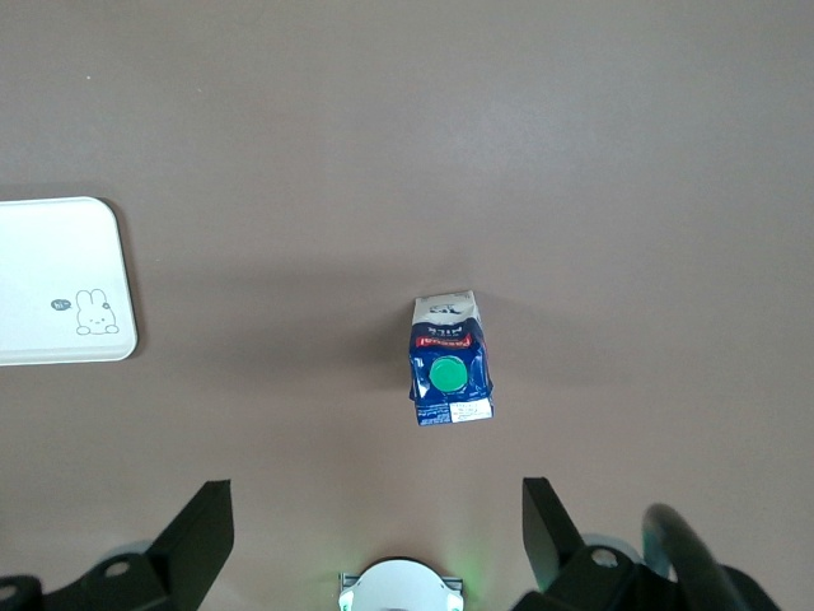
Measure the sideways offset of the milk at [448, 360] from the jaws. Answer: It comes to 49 millimetres right.
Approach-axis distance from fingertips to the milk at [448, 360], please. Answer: I'd say 282 millimetres.
